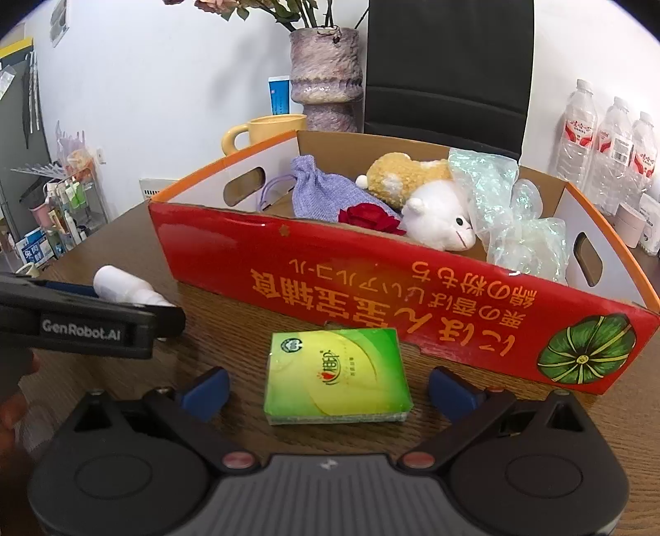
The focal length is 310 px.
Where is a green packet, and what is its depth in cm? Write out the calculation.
Location: (342, 374)
Edges: (267, 378), (405, 374)
Size in the image = √((405 − 267)² + (378 − 374)²) = 138 px
Physical size ≈ 6.4 cm
Depth = focal length × physical size / size in the image = 310 × 6.4 / 138 = 14.4 cm
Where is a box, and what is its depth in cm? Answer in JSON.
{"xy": [466, 309], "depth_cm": 13.5}
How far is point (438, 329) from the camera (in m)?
0.151
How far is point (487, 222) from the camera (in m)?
0.204
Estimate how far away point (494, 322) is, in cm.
13.3
